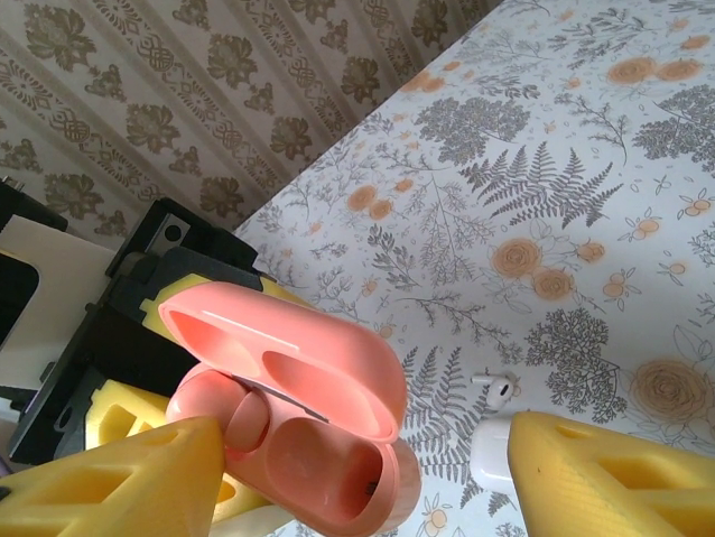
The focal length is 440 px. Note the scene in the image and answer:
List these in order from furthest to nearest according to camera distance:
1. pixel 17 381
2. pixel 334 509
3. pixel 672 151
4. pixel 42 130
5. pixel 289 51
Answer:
pixel 289 51 → pixel 42 130 → pixel 672 151 → pixel 17 381 → pixel 334 509

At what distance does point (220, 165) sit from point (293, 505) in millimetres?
635

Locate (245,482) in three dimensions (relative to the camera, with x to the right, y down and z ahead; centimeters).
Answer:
(-2.3, 4.5, 9.2)

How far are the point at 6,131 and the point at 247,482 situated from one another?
625mm

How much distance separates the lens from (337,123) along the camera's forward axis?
0.702m

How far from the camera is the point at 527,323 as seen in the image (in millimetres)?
333

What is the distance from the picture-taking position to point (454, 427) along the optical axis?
12.42 inches

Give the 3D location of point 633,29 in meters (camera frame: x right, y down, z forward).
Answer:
(0.297, -0.256, 0.461)

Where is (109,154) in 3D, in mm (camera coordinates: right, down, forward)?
(-333, -153, 584)

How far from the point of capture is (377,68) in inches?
26.86

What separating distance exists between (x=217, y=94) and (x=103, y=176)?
19.2 centimetres

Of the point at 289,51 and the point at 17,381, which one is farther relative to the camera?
the point at 289,51

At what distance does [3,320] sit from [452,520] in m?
0.271

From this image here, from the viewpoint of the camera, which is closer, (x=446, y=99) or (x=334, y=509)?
(x=334, y=509)

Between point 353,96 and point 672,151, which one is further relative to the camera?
point 353,96

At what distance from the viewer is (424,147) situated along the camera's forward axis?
0.524m

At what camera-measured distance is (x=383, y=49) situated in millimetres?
671

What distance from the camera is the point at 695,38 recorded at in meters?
0.411

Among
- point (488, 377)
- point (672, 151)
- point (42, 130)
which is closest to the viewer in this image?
point (488, 377)

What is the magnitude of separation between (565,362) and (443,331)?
9.8 centimetres

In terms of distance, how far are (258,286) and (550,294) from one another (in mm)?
274

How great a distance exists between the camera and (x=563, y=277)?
340mm

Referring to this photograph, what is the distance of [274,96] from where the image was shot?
2.095 ft
